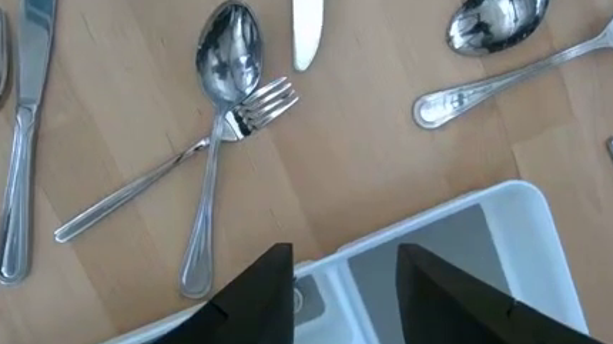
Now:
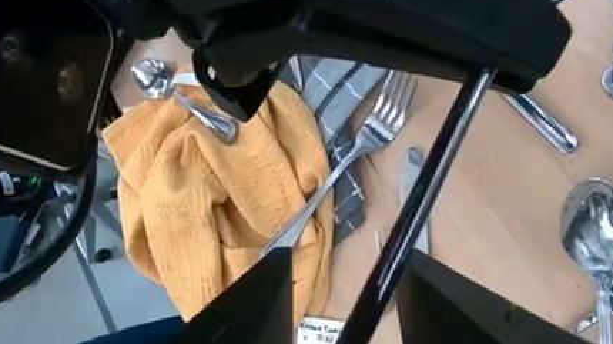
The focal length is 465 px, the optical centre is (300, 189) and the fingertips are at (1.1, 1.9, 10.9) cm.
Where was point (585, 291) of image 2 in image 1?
[203, 117]
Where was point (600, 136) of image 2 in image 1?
out of view
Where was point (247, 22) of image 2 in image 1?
out of view
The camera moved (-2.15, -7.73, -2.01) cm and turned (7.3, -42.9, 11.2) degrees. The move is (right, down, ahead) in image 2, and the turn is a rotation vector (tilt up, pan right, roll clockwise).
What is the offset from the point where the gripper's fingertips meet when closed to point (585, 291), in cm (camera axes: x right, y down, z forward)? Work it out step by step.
Match in image 1: (203, 117)
Lens distortion: small
With the camera's turn undone = (203, 117) rotated by (-7.3, 42.9, -11.2) degrees = (569, 158)
Parallax in y = 158 − 291 = -133 px
Pixels from centre = 158 − 189 = -31 px
Depth = (focal length × move down − pixels from centre × move ahead) ÷ parallax = (465 × (-7.73) − (-31) × (-2.01)) ÷ (-133) = (-3594.45 − 62.31) ÷ (-133) = -3656.76 ÷ (-133) = 27.5 cm
Right of the camera ≈ 17.1 cm
Down from the camera ≈ 6.1 cm
Offset = (right, down, depth) − fingertips = (17.1, 6.1, 27.5) − (1.1, 1.9, 10.9) = (16.0, 4.2, 16.6) cm
Between the fingers? no
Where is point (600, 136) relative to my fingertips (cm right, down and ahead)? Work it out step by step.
Match in image 1: out of view, so can't triangulate
Depth ≈ 26.1 cm
Right of the camera ≈ 17.1 cm
Down from the camera ≈ -3.0 cm
Offset = (right, down, depth) − fingertips = (17.1, -3.0, 26.1) − (1.1, 1.9, 10.9) = (16.0, -4.9, 15.2) cm
Between the fingers? no
